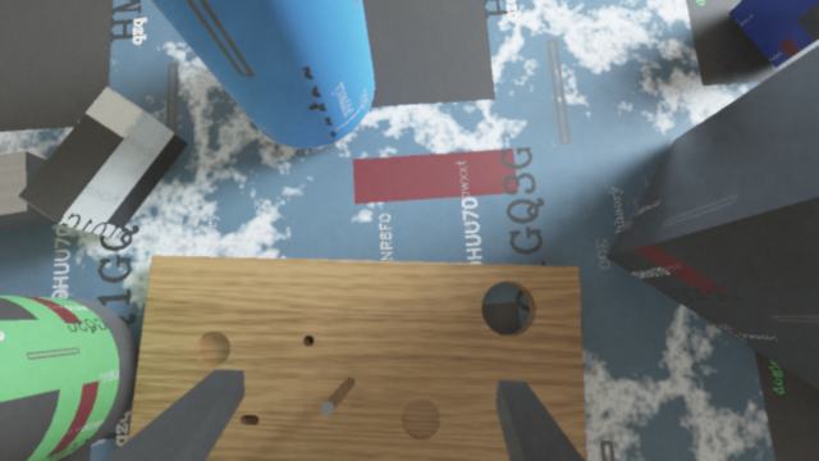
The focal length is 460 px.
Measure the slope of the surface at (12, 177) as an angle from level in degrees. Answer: 0
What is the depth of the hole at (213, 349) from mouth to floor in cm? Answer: 0.4
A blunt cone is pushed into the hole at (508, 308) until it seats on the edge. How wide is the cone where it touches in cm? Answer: 2.4
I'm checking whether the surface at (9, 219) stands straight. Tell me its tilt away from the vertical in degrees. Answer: 2
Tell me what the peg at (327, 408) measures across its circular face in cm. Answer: 0.4
